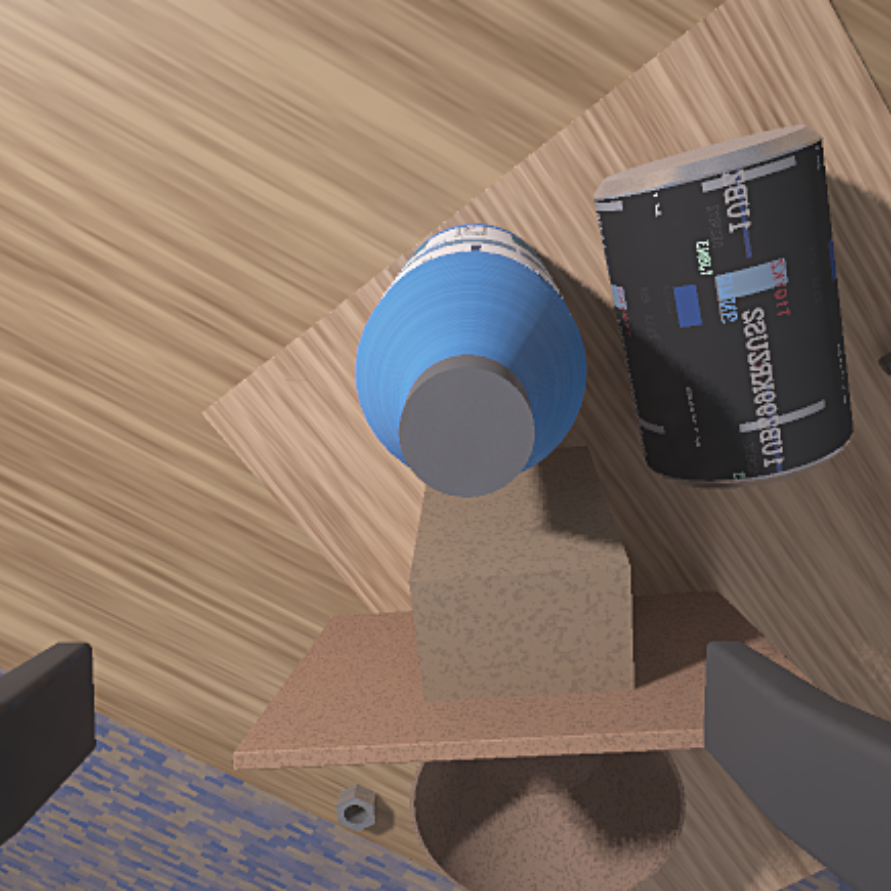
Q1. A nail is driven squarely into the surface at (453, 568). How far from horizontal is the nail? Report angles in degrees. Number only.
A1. 1

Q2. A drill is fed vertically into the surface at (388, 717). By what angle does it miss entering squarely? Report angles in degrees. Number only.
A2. 76

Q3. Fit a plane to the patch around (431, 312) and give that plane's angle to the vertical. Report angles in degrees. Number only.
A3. 29

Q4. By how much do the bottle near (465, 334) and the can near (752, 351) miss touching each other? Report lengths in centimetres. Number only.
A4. 1.9

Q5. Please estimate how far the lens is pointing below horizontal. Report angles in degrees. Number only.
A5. 72

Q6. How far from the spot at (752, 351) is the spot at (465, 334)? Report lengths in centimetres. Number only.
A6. 12.0

